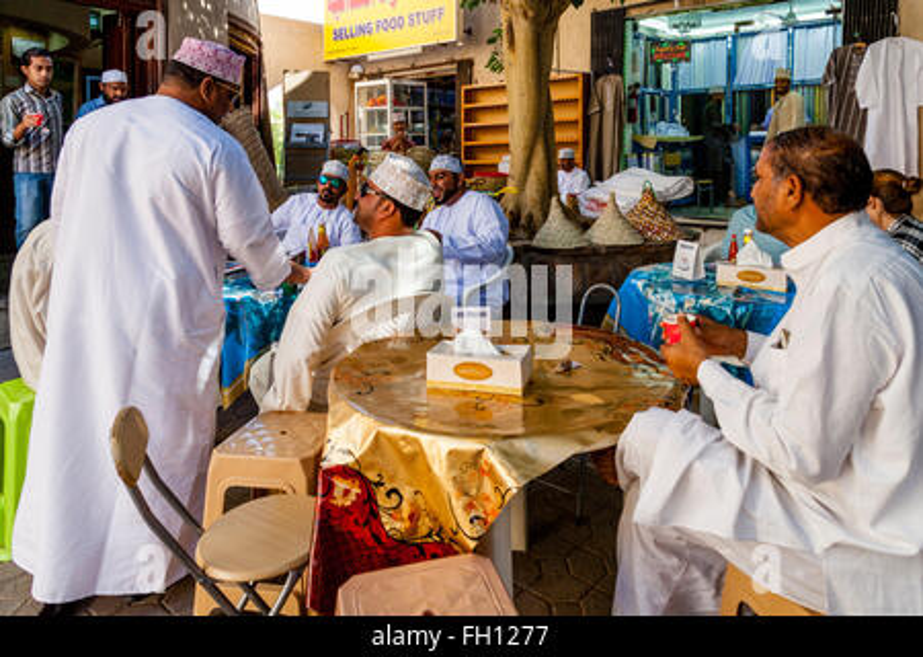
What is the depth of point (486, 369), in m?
1.88
